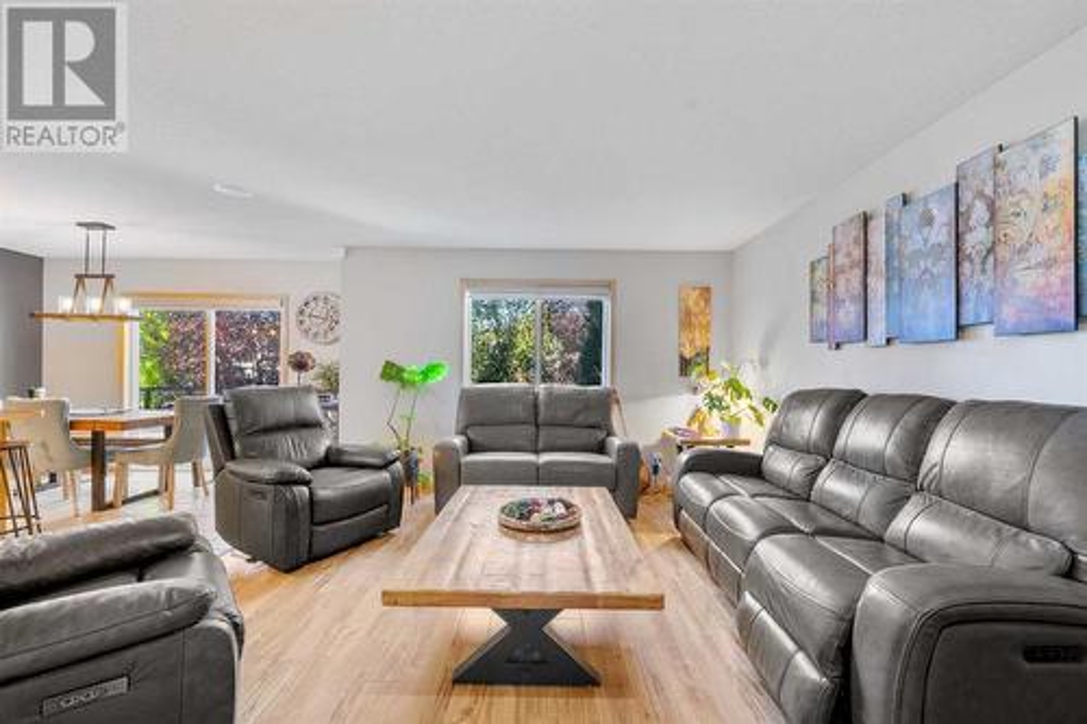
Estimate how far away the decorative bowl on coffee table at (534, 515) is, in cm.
251.2
